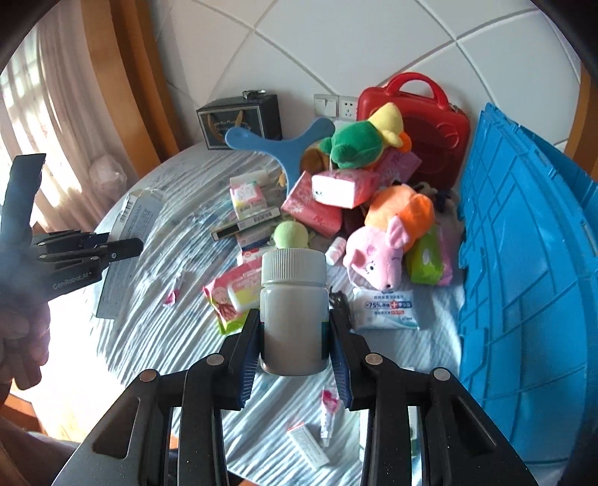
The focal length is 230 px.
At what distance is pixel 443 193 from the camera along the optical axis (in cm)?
45.4

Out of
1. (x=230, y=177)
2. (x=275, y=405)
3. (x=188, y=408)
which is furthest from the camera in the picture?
(x=230, y=177)

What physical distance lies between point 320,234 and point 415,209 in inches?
6.78

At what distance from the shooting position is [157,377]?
62 millimetres

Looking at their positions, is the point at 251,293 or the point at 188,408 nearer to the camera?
the point at 188,408

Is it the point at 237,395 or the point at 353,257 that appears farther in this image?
the point at 353,257

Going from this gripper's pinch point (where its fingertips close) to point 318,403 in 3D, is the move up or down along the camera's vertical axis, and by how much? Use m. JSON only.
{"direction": "down", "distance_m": 0.167}

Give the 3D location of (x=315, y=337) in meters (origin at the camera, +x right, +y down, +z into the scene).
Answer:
(0.008, 0.039, 0.100)

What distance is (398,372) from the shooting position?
67mm

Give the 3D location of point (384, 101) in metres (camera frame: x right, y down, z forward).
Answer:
(0.176, -0.301, 0.365)

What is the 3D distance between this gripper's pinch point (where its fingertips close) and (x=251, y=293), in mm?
206

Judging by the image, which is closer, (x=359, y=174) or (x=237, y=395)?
(x=237, y=395)

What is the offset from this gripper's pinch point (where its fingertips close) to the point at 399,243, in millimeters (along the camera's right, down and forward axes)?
(145, -49, 175)

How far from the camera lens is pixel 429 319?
0.331 meters

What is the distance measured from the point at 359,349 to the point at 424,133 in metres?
0.483

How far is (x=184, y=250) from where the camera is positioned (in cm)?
39.7

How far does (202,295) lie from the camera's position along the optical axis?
0.348m

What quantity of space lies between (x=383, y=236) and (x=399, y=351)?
0.182 meters

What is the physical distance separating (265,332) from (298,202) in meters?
0.306

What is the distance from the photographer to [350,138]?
336mm

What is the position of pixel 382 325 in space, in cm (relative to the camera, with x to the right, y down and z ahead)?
(13.2, 11.2, 32.6)

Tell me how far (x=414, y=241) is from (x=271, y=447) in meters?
0.366

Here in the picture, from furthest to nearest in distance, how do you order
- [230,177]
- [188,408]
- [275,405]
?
1. [230,177]
2. [275,405]
3. [188,408]

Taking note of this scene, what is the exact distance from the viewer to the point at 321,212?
0.382 meters

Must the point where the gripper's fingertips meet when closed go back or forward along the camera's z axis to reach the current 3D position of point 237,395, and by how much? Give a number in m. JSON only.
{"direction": "back", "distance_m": 0.066}

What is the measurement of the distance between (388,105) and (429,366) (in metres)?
0.447

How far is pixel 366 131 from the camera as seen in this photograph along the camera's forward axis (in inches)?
13.05
